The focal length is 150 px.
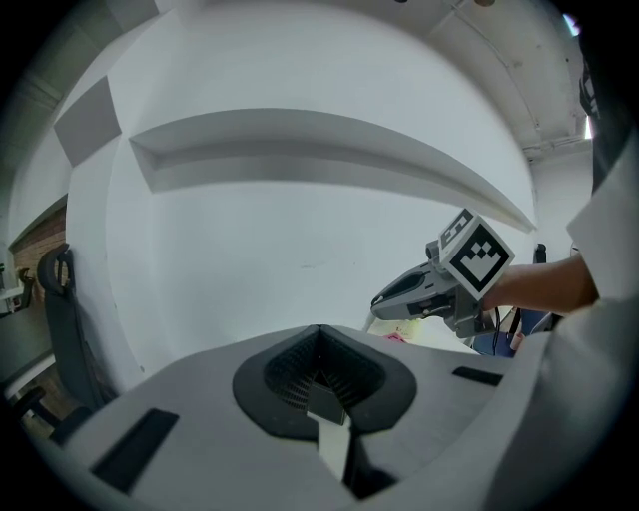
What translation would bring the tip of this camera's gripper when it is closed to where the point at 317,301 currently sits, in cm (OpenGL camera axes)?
(-1.6, -12.2, -41.5)

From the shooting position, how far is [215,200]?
423 millimetres

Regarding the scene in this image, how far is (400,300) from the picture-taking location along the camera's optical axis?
7.29 inches

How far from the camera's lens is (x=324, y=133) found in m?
0.404

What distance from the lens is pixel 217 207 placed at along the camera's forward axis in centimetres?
42.7

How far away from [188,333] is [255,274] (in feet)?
1.262

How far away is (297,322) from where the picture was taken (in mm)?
518

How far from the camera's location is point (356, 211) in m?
0.524

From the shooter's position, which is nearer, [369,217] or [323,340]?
[323,340]

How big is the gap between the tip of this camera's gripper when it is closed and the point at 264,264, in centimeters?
41.2

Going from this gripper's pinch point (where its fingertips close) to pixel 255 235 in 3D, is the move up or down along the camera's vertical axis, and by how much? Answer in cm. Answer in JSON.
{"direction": "up", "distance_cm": 11.2}

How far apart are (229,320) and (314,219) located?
1.544 feet

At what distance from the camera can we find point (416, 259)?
0.600 metres

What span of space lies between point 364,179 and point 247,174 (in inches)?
16.42

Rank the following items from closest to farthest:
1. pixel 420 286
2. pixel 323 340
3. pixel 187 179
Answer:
pixel 323 340 → pixel 420 286 → pixel 187 179

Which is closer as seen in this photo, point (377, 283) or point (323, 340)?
point (323, 340)

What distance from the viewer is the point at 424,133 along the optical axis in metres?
0.378

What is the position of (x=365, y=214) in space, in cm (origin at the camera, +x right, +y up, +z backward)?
(17.2, 14.5, -53.2)

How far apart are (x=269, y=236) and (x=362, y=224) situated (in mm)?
332

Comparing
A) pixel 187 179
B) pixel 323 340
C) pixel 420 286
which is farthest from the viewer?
pixel 187 179

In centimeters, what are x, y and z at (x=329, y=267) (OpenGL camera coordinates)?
(3.8, -5.2, -52.3)

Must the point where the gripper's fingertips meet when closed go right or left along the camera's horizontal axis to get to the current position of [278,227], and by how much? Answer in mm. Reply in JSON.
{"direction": "left", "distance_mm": 141}

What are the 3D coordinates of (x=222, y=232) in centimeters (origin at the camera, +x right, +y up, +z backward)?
(-31.5, 6.9, -43.8)

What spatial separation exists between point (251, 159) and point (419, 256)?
77.6cm

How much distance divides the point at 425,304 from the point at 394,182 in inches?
21.68

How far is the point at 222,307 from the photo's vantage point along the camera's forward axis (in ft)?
1.500

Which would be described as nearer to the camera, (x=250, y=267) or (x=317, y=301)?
(x=250, y=267)
